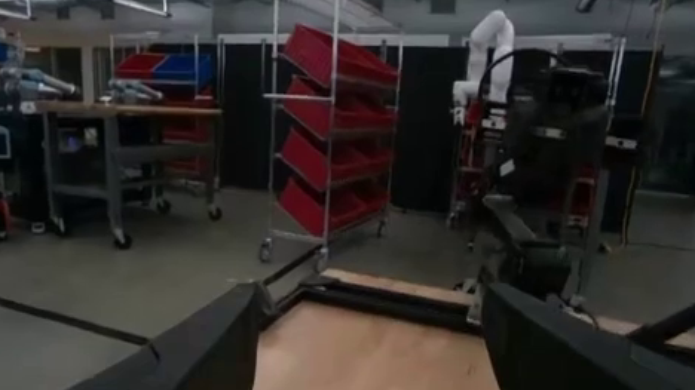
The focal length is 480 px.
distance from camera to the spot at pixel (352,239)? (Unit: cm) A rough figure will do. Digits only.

393

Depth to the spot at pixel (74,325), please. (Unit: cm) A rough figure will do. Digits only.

218

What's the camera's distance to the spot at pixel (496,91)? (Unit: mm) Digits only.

2638

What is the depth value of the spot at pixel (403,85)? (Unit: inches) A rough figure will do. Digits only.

189

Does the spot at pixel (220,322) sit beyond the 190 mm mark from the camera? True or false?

False.

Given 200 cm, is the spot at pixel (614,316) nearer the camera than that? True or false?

False.

